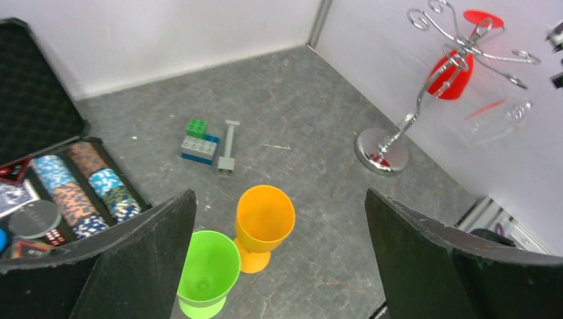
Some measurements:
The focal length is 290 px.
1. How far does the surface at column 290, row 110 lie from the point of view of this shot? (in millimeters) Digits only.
770
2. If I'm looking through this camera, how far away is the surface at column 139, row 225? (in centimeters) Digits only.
10
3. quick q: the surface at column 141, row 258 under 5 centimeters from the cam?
no
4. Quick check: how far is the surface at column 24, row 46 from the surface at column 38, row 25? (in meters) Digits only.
0.07
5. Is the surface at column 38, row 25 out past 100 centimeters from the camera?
no
